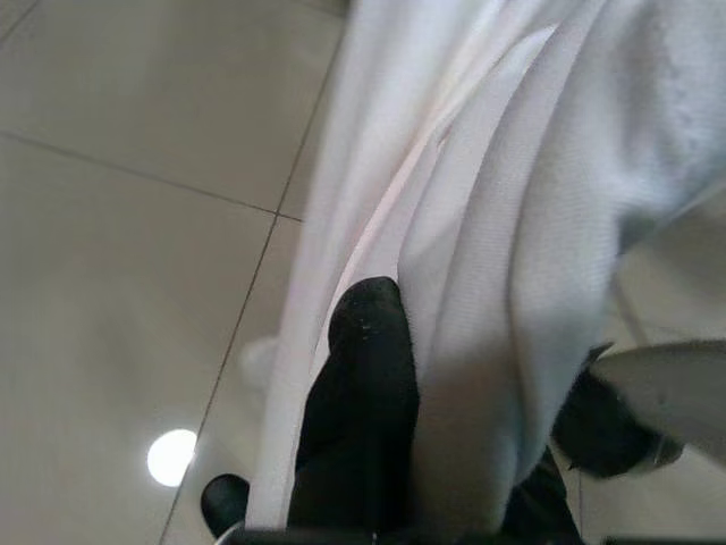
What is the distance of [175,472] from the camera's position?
0.587 m

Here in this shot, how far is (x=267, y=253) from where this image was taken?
0.743m

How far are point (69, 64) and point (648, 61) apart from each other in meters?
1.028

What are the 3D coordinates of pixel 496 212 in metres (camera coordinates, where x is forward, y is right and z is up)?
(0.064, 0.017, 0.008)

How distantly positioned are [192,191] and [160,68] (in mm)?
285

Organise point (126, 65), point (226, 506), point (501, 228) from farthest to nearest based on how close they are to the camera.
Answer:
point (126, 65) → point (226, 506) → point (501, 228)

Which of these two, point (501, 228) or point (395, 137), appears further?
point (395, 137)

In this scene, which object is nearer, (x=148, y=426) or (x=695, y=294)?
(x=148, y=426)

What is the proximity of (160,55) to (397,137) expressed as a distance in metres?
0.913

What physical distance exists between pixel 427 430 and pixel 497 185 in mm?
35

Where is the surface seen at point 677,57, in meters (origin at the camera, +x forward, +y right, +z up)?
(0.073, 0.049, 0.034)

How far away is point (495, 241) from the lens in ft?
0.207

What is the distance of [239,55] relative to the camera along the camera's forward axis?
90.9cm

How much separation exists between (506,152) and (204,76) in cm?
94.1

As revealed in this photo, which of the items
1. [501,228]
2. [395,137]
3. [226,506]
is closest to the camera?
[501,228]

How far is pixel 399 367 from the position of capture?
0.219 ft

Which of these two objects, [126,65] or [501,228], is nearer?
[501,228]

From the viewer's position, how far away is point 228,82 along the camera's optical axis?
878mm

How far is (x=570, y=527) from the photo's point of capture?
0.252 feet

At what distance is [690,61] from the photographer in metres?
0.074

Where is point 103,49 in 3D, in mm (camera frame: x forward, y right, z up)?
(864, -496, 416)

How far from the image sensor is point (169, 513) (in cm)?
56.7

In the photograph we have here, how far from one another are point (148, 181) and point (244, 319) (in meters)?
0.293
